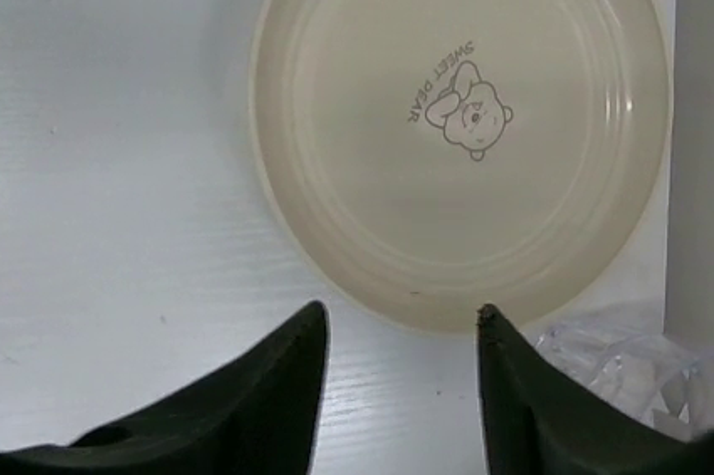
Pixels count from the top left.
Q1. Is the cream round plate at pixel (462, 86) left or right of the robot hand?
A1. right

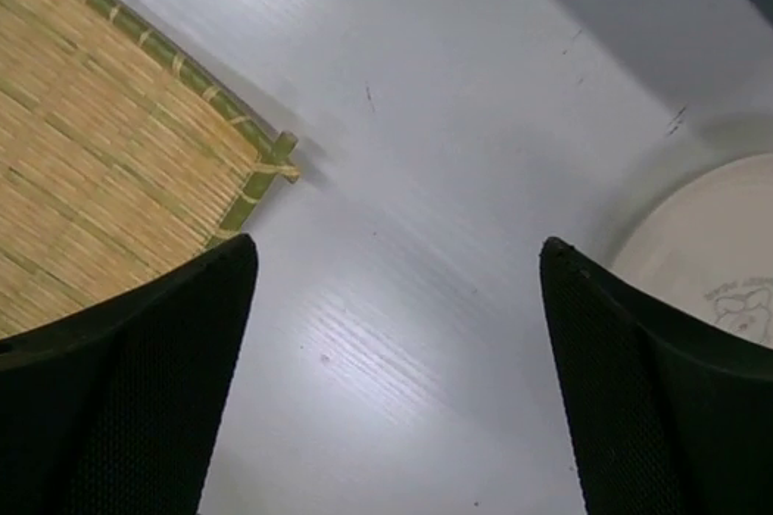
Q2. Is the cream round plate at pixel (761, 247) left or right of the robot hand?
A2. right

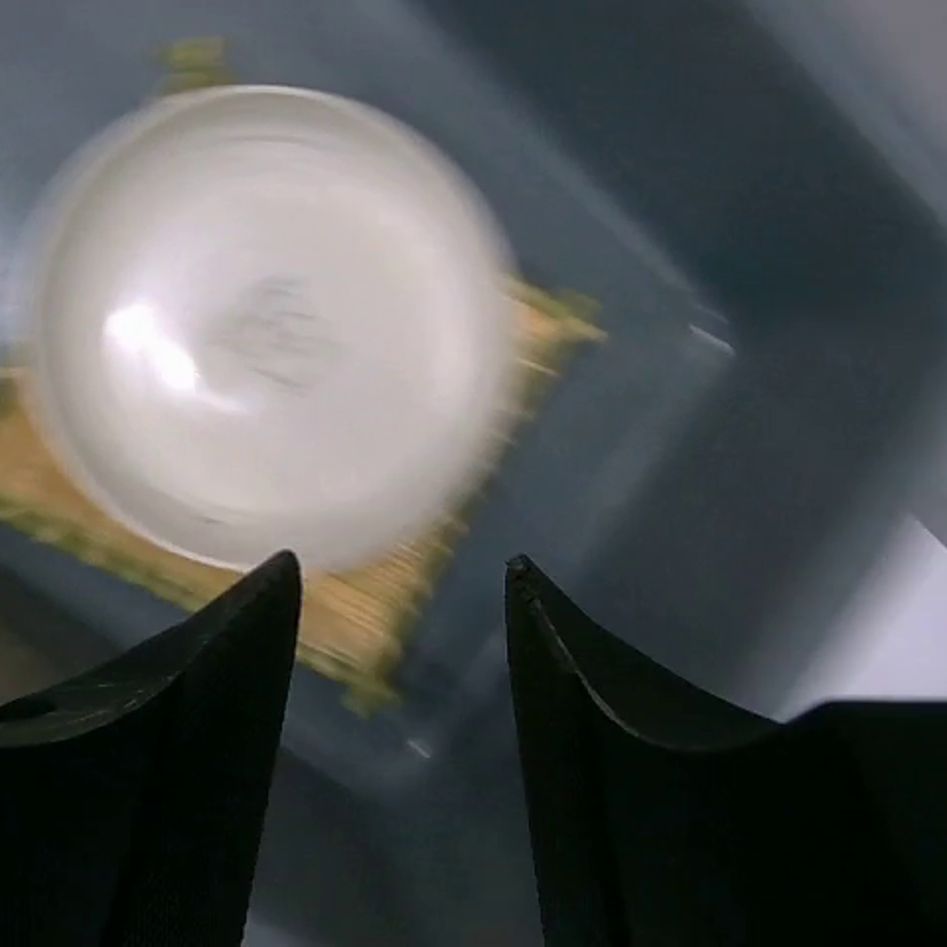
Q3. Is the cream round plate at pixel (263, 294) left or right of the robot hand?
A3. left

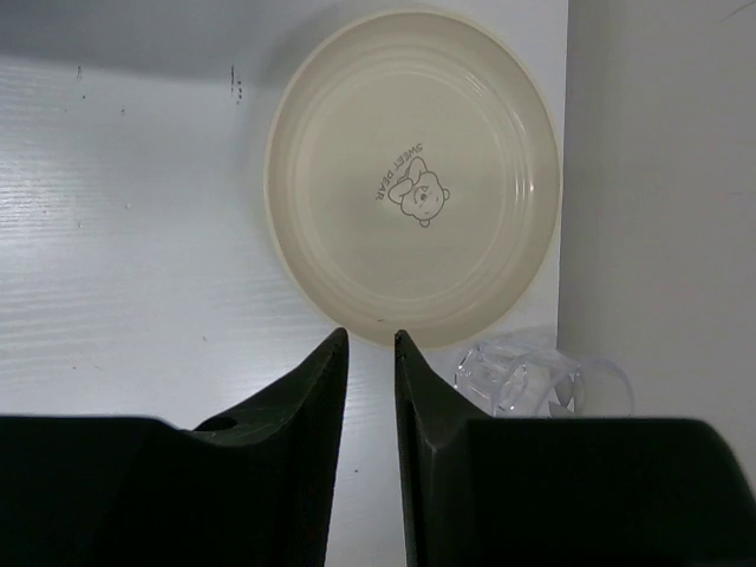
Q4. Is the cream round plate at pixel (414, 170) left or right of the robot hand?
A4. right

